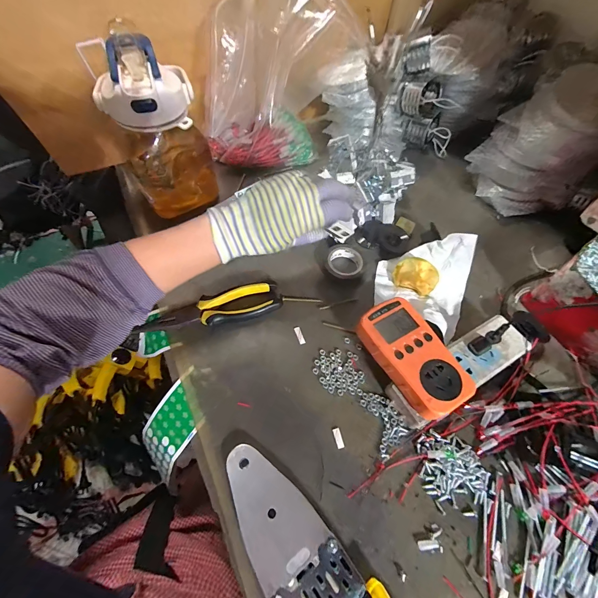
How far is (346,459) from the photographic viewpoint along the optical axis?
31.7 cm

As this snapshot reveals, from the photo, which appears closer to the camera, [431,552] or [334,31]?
[431,552]

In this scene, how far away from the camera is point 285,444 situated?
1.055ft

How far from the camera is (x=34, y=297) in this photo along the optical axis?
24.1cm

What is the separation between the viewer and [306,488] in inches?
11.88

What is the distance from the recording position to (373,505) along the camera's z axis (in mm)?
298

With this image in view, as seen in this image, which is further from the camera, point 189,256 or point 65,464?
point 65,464

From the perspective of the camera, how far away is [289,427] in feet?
1.083

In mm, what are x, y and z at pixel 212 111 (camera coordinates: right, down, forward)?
(-118, -256, 398)

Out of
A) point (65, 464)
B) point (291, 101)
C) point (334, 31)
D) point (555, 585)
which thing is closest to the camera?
point (555, 585)

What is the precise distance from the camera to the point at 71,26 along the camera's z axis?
1.199ft

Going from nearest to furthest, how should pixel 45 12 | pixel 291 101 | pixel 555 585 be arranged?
pixel 555 585 < pixel 45 12 < pixel 291 101

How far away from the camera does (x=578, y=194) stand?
46.9cm

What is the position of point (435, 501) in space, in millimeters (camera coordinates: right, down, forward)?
(141, 209, 302)

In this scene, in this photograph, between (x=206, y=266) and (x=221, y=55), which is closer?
(x=206, y=266)

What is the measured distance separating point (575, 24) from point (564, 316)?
52.0cm

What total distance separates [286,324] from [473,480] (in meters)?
0.268

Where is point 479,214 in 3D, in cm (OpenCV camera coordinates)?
(31.0, -14.4, 50.0)

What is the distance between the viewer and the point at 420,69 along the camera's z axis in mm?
470

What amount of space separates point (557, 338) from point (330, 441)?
1.099 feet

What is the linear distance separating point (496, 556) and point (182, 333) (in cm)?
40.9

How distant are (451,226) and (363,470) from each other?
400 mm

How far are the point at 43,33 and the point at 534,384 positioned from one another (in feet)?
2.417
